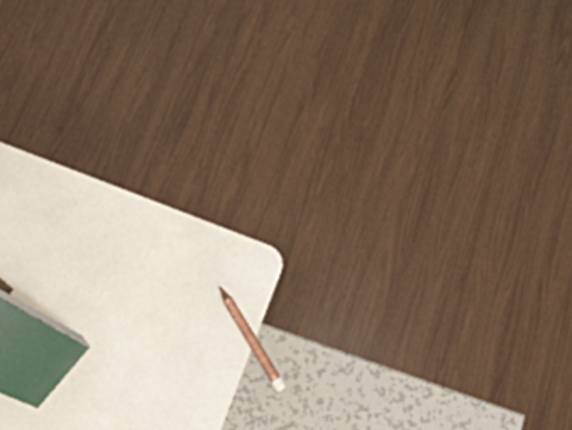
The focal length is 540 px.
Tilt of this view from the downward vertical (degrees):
12
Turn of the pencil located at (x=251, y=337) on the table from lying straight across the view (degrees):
58
